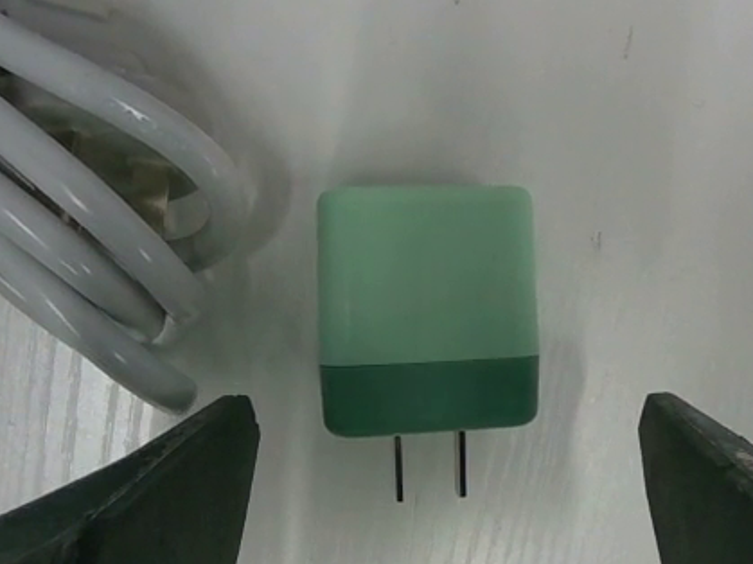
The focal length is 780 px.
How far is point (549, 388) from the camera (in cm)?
17.3
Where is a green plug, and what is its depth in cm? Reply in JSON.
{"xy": [426, 248], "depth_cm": 13.9}
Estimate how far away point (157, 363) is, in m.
0.137
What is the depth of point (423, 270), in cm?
13.9
